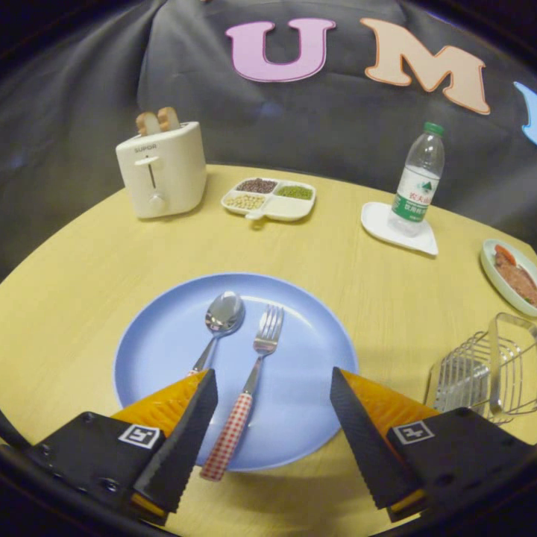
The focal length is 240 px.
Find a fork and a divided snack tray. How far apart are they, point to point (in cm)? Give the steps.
Fork: at (247, 391), depth ~ 17.9 cm
Divided snack tray: at (269, 198), depth ~ 42.7 cm
Offset in the image plane ~ 27.6 cm
Depth offset = 42.7 - 17.9 = 24.8 cm
Straight-line distance = sqrt(offset in the image plane**2 + depth offset**2) = sqrt(27.6**2 + 24.8**2) = 37.1 cm
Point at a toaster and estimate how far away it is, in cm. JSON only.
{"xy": [162, 170], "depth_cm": 32.5}
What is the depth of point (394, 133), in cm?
45.3
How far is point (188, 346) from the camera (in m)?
0.213
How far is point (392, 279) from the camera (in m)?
0.305
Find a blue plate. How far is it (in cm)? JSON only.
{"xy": [309, 417], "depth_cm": 16.3}
